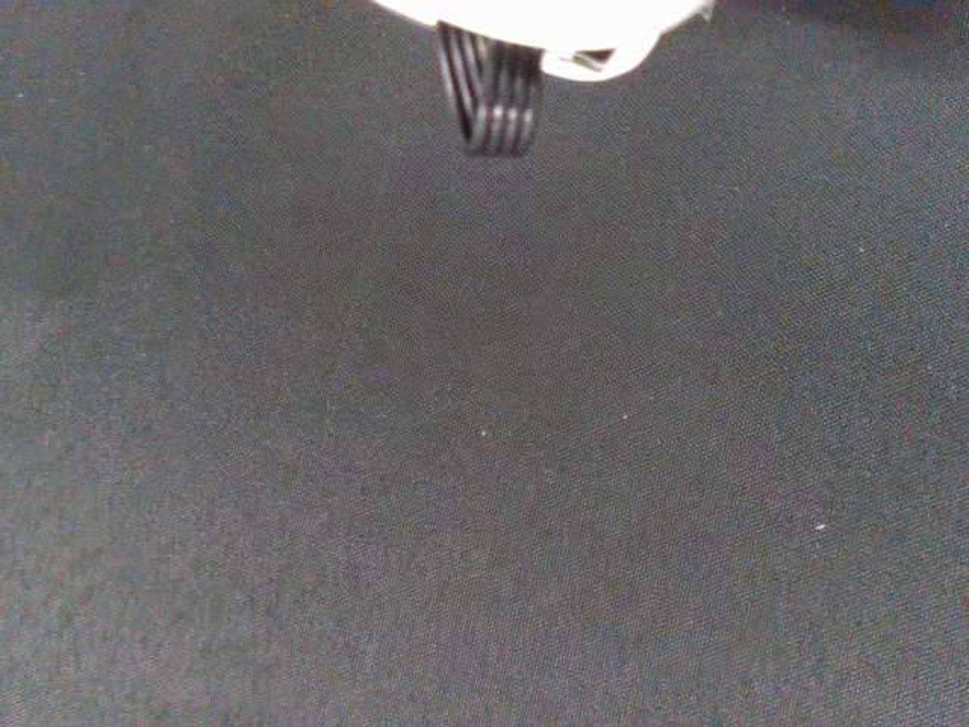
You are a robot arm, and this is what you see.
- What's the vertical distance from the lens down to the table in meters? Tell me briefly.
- It's 0.195 m up.
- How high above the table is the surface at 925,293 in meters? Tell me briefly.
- It's 0.000 m up.
